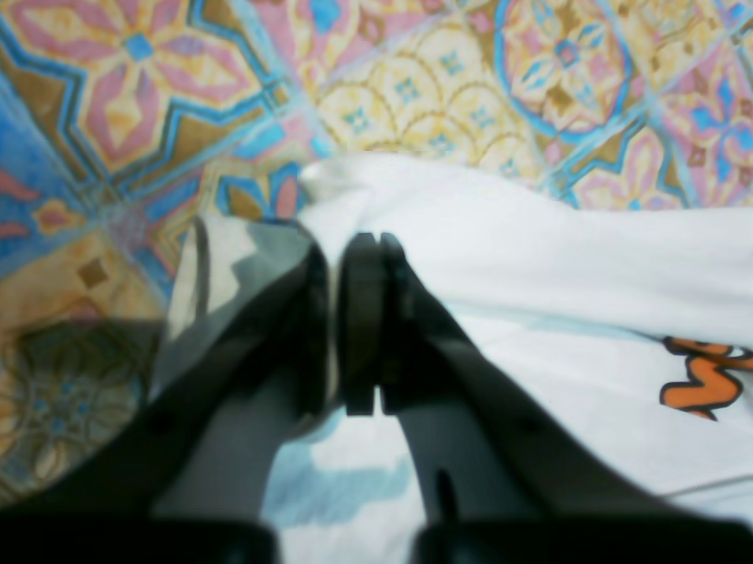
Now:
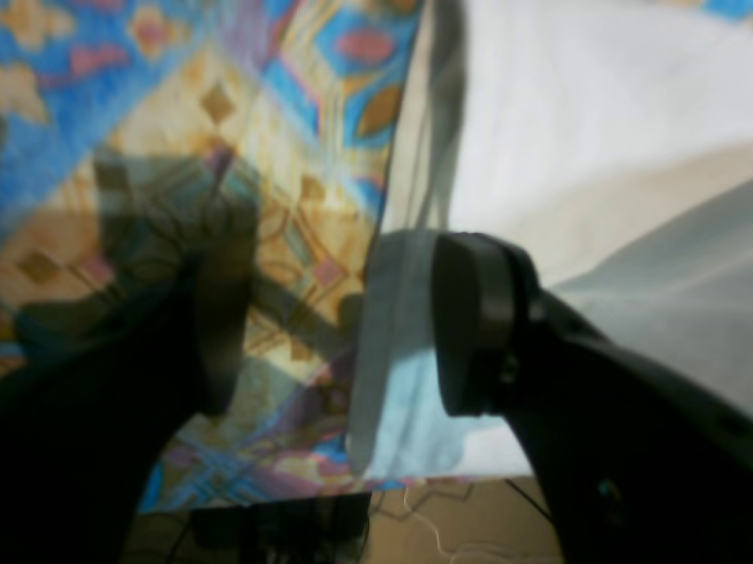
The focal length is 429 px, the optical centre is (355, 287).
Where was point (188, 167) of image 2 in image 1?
[59, 319]
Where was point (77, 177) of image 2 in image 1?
out of view
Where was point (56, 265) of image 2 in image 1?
out of view
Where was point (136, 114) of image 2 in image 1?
[26, 275]
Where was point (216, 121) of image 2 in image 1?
[93, 287]
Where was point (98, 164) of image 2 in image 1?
out of view
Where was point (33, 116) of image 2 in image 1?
out of view
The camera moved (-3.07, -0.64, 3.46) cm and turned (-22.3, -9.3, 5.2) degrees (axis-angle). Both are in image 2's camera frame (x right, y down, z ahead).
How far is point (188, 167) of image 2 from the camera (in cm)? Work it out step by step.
Match in image 1: (59, 319)
Lens distortion: small
With the camera's turn undone = (59, 319) rotated by (22.3, 9.3, -5.2) degrees = (141, 175)
Disparity in x = 141 - 188 = -47 px
Pixels from centre = 141 - 355 = -214 px
Depth = (focal length × move right - pixels from centre × move ahead) / disparity = (429 × (-3.07) - (-214) × 3.46) / (-47) = (-1317.03 - (-740.44)) / (-47) = -576.59 / (-47) = 12.3 cm
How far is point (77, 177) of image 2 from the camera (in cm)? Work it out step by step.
Match in image 1: out of view, so can't triangulate
Depth ≈ 11.3 cm
